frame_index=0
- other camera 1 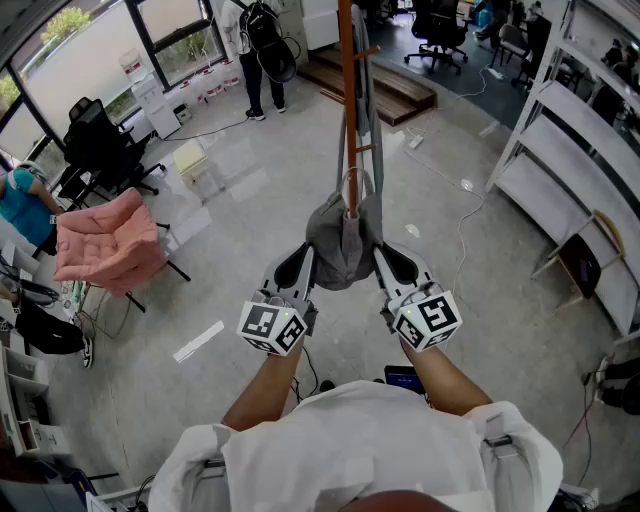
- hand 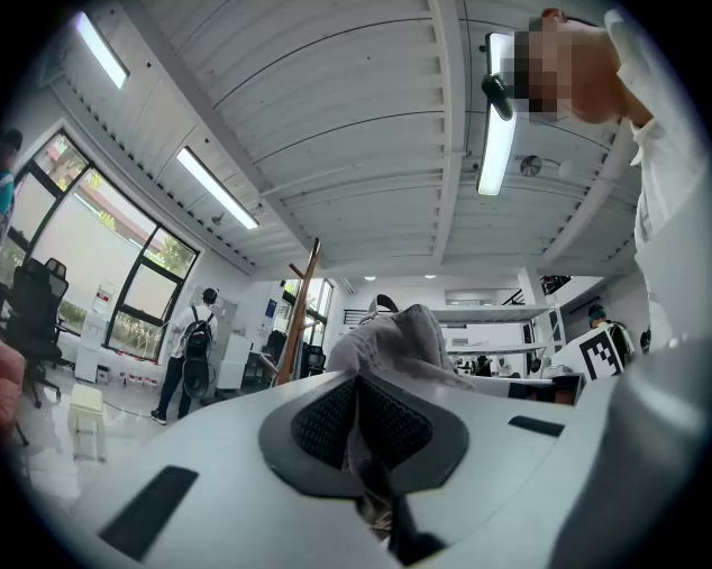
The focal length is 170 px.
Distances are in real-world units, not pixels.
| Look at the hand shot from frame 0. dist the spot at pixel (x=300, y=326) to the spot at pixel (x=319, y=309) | 555 centimeters |
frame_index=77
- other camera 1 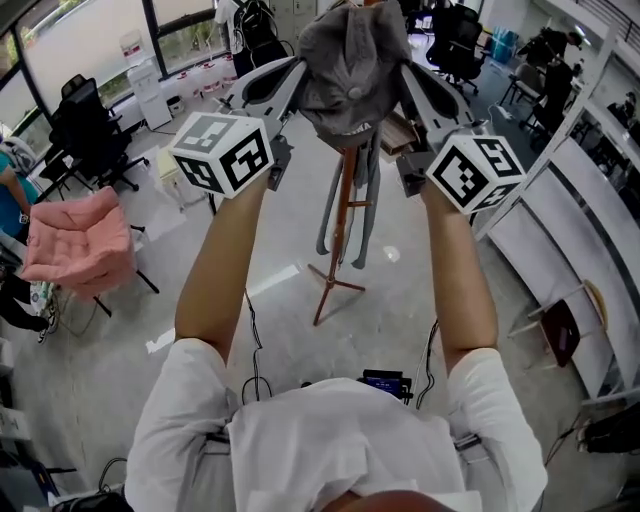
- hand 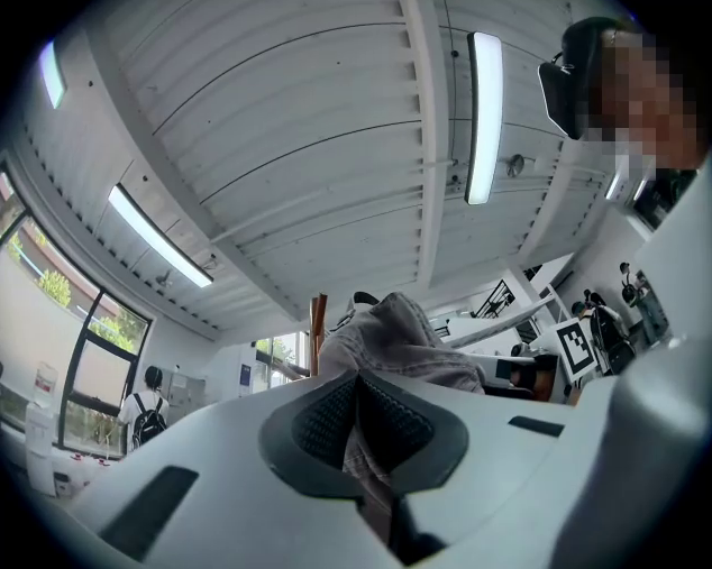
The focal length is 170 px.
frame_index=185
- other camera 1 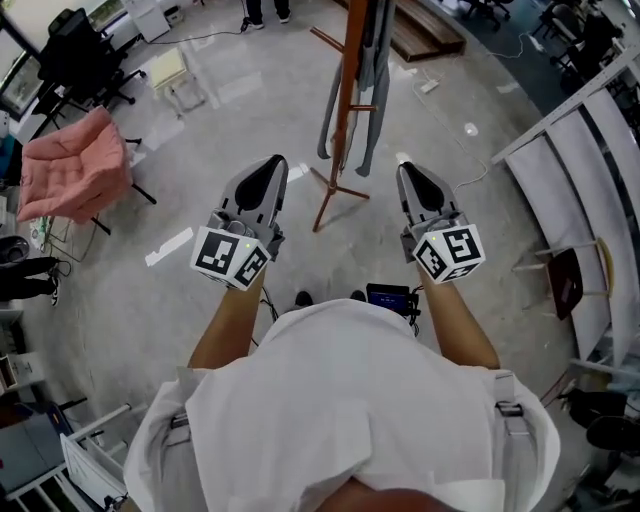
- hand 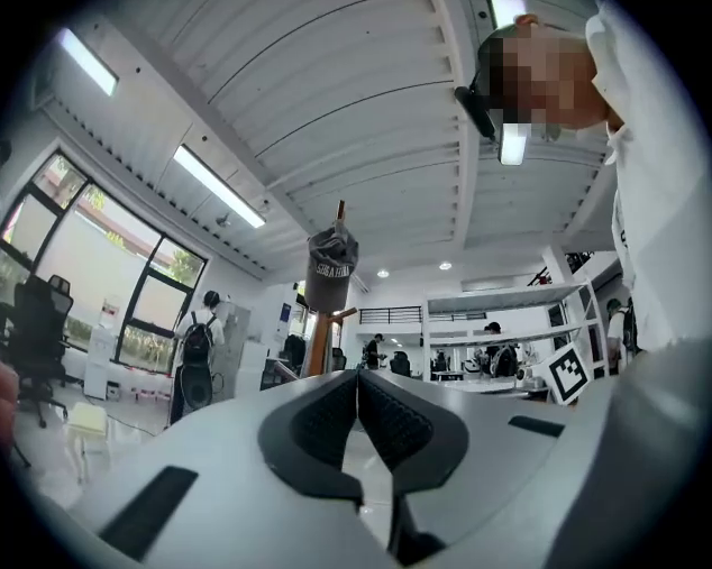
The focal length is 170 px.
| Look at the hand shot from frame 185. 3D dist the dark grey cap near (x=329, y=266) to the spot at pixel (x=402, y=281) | 692 centimeters |
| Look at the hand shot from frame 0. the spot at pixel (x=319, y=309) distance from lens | 600 centimeters |
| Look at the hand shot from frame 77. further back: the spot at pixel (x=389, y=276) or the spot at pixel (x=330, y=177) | the spot at pixel (x=389, y=276) |
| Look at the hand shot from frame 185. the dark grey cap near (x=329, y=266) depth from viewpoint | 41 centimeters |
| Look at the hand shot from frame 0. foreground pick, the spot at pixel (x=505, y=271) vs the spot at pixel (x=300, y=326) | the spot at pixel (x=300, y=326) |
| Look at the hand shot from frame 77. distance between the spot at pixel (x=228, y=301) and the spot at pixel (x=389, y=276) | 236 centimeters |
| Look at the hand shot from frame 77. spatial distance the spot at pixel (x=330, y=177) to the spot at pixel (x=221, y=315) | 276 centimeters |
